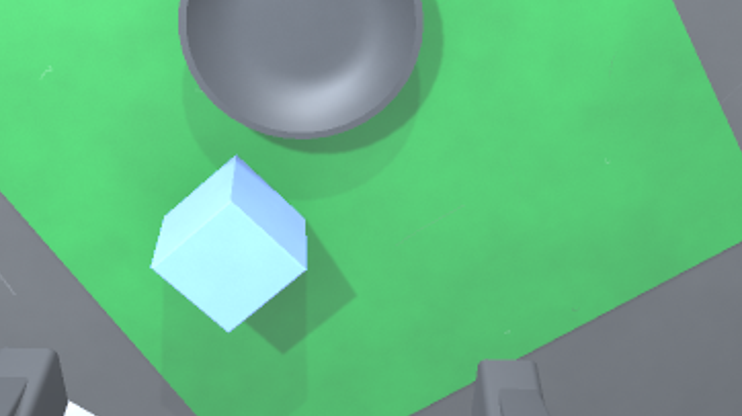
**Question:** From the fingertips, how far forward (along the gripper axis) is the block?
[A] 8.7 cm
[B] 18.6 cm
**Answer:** [B]

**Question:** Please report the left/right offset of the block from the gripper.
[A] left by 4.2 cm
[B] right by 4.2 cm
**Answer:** [A]

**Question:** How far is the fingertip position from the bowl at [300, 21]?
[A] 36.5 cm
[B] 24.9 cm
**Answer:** [B]

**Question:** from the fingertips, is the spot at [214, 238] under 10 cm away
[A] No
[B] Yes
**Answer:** [A]

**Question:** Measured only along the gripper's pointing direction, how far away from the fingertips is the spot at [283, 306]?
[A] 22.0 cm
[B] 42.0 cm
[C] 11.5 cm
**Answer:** [A]

